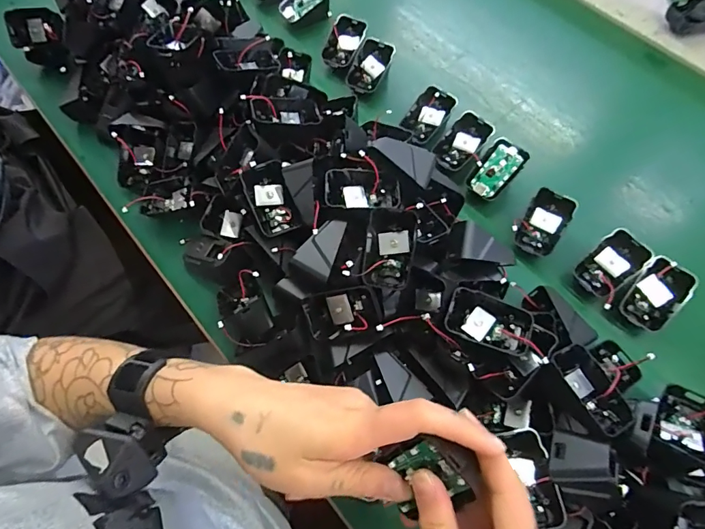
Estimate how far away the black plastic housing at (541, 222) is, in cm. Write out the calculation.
Endpoints: (559, 194), (524, 252)
Physical size ≈ 7.2 cm
Size in pixels = √((559 − 524)² + (252 − 194)²) = 68 px
Focal length ≈ 430 px
Depth = focal length × physical size / size in pixels = 430 × 7.2 / 68 = 45.5 cm
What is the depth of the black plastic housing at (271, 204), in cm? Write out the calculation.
Endpoints: (256, 165), (282, 234)
Physical size ≈ 7.3 cm
Size in pixels = √((282 − 256)² + (234 − 165)²) = 74 px
Depth = focal length × physical size / size in pixels = 430 × 7.3 / 74 = 42.4 cm
